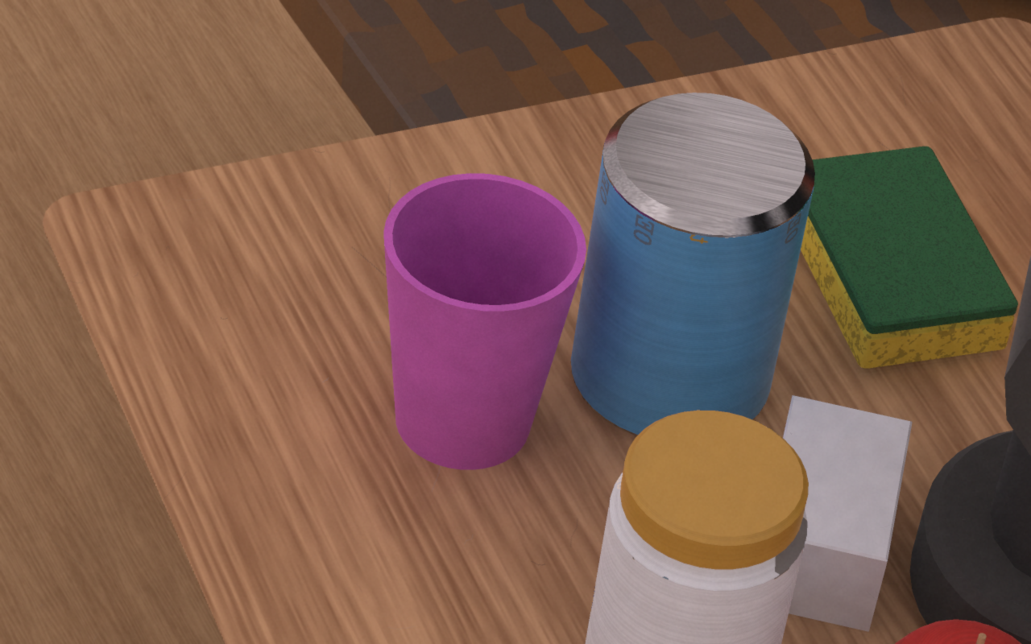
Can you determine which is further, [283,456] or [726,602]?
[283,456]

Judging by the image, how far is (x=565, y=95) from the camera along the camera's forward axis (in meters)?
1.321

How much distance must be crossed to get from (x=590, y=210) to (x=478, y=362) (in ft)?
0.555

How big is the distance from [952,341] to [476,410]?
0.197 m

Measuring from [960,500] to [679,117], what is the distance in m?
0.165

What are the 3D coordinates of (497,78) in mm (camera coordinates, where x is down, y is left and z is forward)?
(-98, 7, 1324)

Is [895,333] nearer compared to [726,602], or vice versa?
[726,602]

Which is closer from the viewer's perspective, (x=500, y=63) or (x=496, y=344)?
(x=496, y=344)

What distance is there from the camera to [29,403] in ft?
7.896

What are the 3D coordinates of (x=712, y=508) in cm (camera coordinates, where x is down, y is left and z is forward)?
(5.8, -6.1, 101.3)

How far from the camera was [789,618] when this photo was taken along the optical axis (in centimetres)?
112.9

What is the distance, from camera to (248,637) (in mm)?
1100

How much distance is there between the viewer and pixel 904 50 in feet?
4.471

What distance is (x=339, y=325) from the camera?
3.976 feet

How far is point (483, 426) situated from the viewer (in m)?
1.146

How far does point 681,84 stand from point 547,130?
6.5 cm

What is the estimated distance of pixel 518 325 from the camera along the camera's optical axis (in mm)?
1106
